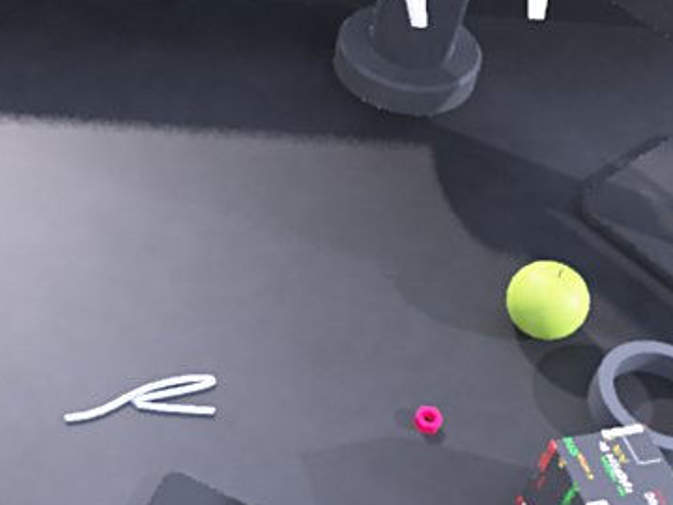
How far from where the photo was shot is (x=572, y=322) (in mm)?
856

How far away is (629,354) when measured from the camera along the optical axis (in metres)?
0.858

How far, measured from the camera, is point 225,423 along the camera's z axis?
2.564 ft

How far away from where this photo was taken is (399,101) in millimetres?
1030

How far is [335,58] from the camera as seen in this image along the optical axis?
3.507 ft

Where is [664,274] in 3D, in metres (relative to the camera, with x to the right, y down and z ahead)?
(0.267, 0.018, 0.950)

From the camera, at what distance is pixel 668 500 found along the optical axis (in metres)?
0.709

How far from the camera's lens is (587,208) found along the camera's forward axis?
0.984 m

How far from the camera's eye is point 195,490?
0.732 m

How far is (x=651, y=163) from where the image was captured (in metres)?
1.037

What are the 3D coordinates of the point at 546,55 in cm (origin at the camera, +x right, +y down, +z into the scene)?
(20.8, -19.8, 114.4)
